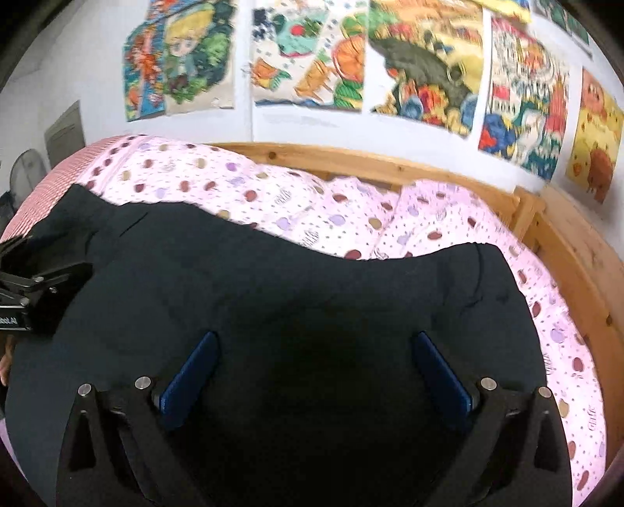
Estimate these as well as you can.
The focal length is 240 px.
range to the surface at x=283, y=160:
49.6cm.
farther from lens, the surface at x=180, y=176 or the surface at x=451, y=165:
The surface at x=451, y=165.
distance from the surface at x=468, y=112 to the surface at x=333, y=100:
30.4cm.
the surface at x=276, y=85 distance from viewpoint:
43.8cm.
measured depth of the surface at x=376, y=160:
44.7cm.
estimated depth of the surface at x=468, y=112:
36.5cm.
